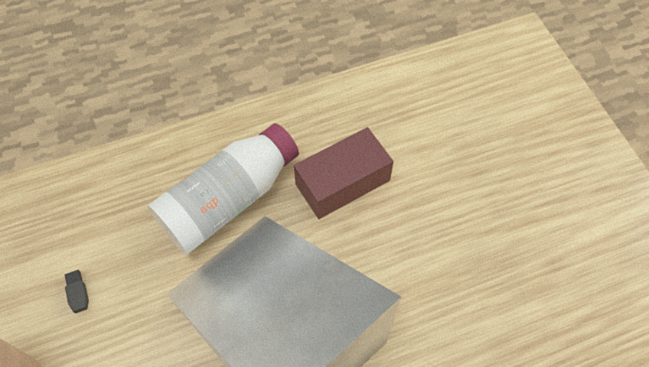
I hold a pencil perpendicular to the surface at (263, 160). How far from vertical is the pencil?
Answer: approx. 40°
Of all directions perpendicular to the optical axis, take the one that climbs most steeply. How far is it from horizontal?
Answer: approx. 28°
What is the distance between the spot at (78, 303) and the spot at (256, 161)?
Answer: approx. 6.0 inches
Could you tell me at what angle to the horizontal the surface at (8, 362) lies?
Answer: approx. 90°
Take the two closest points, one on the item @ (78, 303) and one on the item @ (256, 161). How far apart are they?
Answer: approx. 2.4 inches
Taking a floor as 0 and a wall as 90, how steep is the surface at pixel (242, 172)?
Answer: approx. 26°
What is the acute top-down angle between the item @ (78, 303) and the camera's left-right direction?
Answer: approx. 69°
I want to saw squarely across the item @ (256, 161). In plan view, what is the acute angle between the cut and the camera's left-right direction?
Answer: approx. 48°
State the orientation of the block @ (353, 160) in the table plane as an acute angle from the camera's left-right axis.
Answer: approx. 31°
